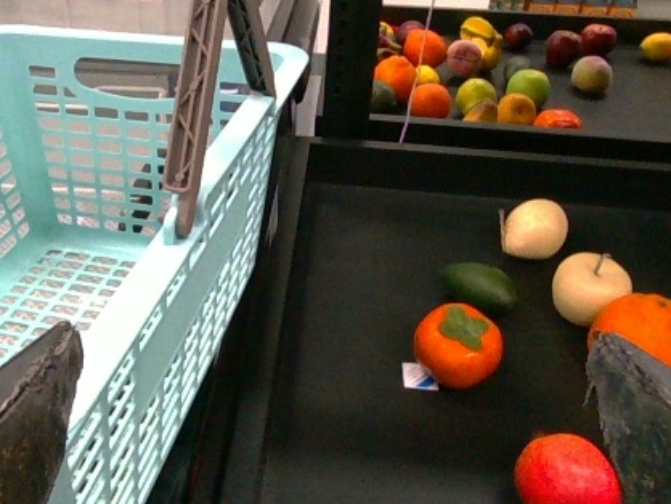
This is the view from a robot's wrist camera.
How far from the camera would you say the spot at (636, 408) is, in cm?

Roughly 9.4 cm

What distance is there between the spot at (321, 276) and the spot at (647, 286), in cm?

Roughly 41.2 cm

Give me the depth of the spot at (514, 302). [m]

Roughly 0.744 m

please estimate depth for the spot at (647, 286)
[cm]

Roughly 84.5 cm

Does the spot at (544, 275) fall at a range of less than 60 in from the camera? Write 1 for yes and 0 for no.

1

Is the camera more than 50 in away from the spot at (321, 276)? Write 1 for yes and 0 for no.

0

